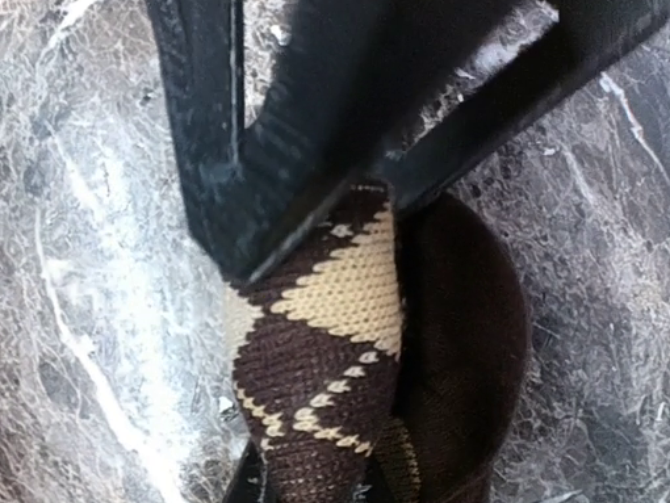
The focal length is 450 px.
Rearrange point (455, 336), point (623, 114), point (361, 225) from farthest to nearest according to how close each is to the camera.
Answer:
point (623, 114) > point (455, 336) > point (361, 225)

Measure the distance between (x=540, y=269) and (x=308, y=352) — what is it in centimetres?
7.1

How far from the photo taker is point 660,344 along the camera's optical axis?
10.6 cm

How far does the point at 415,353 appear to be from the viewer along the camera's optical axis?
3.39 inches

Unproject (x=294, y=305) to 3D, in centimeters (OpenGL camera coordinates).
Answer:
(-0.5, -0.7, -6.1)

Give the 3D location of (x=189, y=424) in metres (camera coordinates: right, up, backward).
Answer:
(-0.034, -0.041, -0.096)

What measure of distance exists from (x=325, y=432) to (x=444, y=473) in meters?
0.04

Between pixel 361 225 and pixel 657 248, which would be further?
pixel 657 248

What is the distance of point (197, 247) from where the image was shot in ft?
0.33

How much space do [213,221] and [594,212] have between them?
9.8 cm

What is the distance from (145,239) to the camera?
0.324 ft

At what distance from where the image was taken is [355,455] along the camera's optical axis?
0.06m

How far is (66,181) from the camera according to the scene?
0.10m

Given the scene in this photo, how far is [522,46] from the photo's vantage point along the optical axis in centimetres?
11.0

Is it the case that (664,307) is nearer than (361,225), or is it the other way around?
(361,225)

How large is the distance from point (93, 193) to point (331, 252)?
0.07 metres

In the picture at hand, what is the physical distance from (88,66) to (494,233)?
113 millimetres

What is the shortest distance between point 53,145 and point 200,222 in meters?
0.07

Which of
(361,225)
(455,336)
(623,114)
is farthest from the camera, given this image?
(623,114)

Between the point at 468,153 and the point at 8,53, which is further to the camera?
the point at 8,53

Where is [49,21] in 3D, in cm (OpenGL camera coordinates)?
(-8.1, 6.9, -10.1)

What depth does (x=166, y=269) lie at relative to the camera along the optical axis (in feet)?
0.32

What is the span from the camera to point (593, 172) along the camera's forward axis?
108 millimetres
